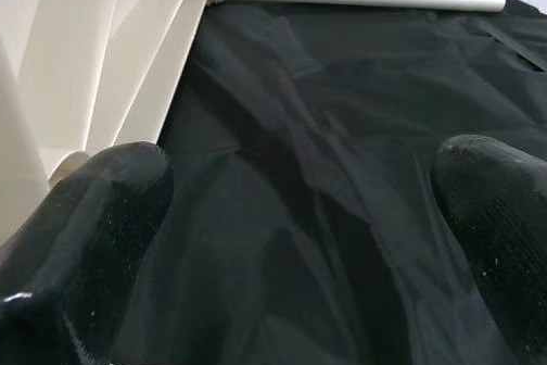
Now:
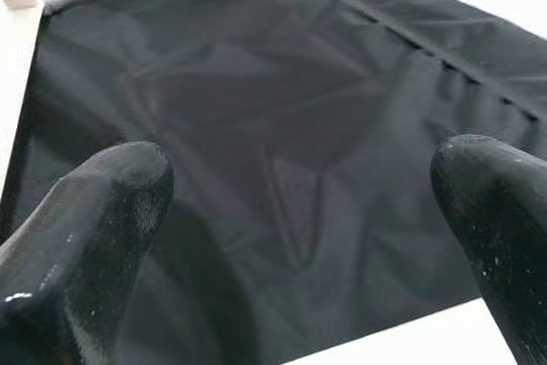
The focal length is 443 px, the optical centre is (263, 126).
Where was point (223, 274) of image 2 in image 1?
[379, 278]
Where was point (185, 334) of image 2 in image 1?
[340, 324]
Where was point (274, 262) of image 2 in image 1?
[431, 280]
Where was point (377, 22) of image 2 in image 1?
[542, 71]
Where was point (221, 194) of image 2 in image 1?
[379, 203]
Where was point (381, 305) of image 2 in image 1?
hidden
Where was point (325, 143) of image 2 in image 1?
hidden
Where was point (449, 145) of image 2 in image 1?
on the gripper
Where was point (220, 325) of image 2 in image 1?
[376, 326]
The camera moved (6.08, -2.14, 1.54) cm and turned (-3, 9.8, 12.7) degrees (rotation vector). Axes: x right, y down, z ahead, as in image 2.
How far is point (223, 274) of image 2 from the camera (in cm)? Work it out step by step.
In image 1: (379, 278)
Lens distortion: small
Corrected for the turn = (379, 278) rotated by (3, -9.8, -12.7) degrees = (327, 228)
Parallax in x = 327 - 223 = 104 px
Pixels from centre = 327 - 263 = 64 px
Depth = (focal length * move right - pixels from centre * move ahead) / parallax = (443 * 6.08 - 64 * 1.54) / 104 = (2693.44 - 98.56) / 104 = 2594.88 / 104 = 25.0 cm
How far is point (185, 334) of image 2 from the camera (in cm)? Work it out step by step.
In image 1: (340, 324)
Lens distortion: small
Corrected for the turn = (340, 324) rotated by (3, -9.8, -12.7) degrees = (300, 280)
Parallax in x = 300 - 185 = 115 px
Pixels from centre = 300 - 263 = 37 px
Depth = (focal length * move right - pixels from centre * move ahead) / parallax = (443 * 6.08 - 37 * 1.54) / 115 = (2693.44 - 56.98) / 115 = 2636.46 / 115 = 22.9 cm
